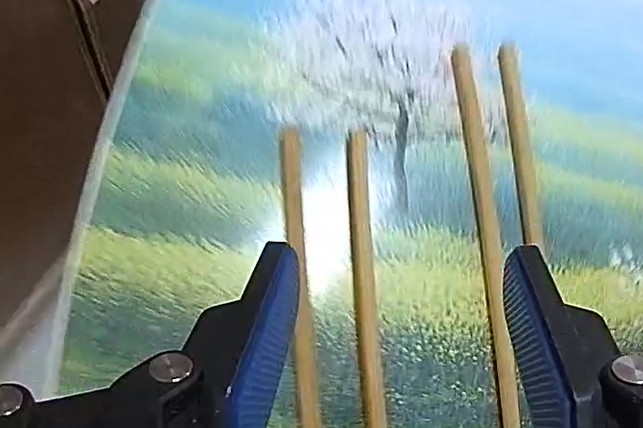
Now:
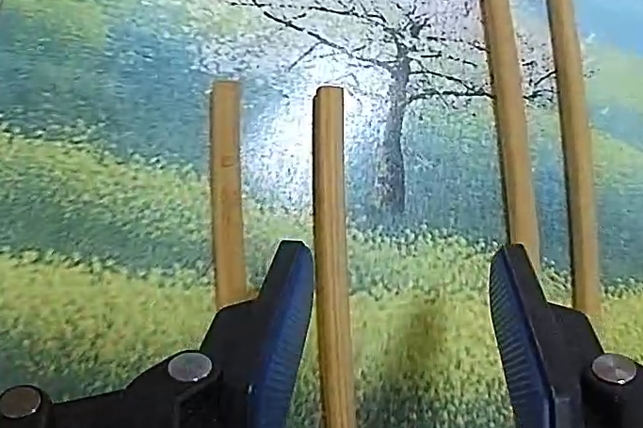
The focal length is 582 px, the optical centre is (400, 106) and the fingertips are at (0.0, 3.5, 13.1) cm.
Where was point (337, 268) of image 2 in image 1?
[365, 246]
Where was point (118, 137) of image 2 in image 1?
[218, 161]
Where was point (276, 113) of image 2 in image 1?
[323, 147]
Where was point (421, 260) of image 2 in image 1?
[420, 242]
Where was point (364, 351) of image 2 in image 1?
[384, 300]
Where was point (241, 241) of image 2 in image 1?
[303, 227]
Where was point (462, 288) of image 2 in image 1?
[448, 261]
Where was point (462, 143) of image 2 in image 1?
[445, 168]
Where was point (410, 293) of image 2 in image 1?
[413, 263]
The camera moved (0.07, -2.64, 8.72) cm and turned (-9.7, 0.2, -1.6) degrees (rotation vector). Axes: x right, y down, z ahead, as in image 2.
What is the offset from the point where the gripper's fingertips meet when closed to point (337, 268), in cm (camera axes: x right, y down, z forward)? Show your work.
In image 1: (365, 246)
Lens distortion: small
Without the rotation = (365, 246) rotated by (9.7, -0.2, 1.6) degrees = (361, 144)
Parallax in y = 144 - 268 = -124 px
Pixels from centre = 144 - 106 = 38 px
Depth = (focal length · move down - pixels from centre · move ahead) / parallax = (582 · (-2.64) - 38 · 8.72) / (-124) = (-1536.48 - 331.36) / (-124) = -1867.84 / (-124) = 15.1 cm
Right of the camera ≈ -1.7 cm
Down from the camera ≈ 4.4 cm
From the fingertips = (right, down, depth) - fingertips = (-1.7, 4.4, 15.1) - (0.0, 3.5, 13.1) = (-1.7, 0.9, 2.0) cm
Between the fingers? no
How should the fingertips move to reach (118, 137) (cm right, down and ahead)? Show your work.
In image 1: (218, 161)
Lens distortion: too large to triangulate
Depth ≈ 14.2 cm
Right of the camera ≈ -7.5 cm
Down from the camera ≈ 0.8 cm
From the fingertips = (right, down, depth) - fingertips = (-7.5, 0.8, 14.2) - (0.0, 3.5, 13.1) = (-7.5, -2.7, 1.1) cm
Between the fingers? no
